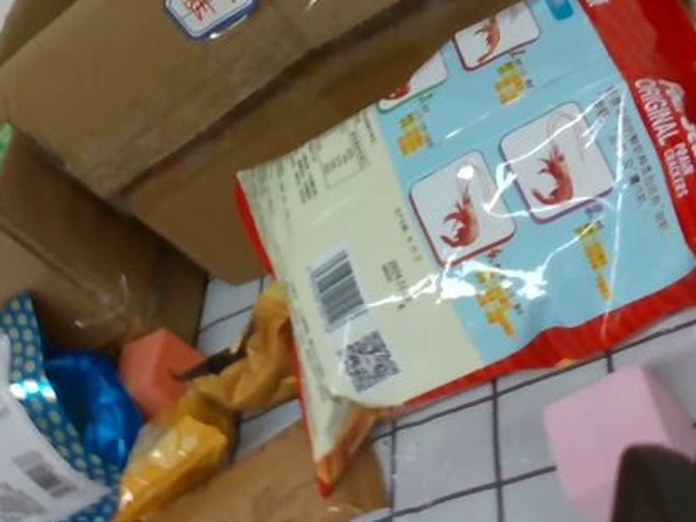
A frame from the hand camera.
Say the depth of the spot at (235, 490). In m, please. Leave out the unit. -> 0.448
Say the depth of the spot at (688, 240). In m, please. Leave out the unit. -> 0.350
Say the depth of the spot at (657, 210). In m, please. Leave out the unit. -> 0.355
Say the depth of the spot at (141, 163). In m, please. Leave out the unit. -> 0.502
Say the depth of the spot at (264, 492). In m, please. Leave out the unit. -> 0.436
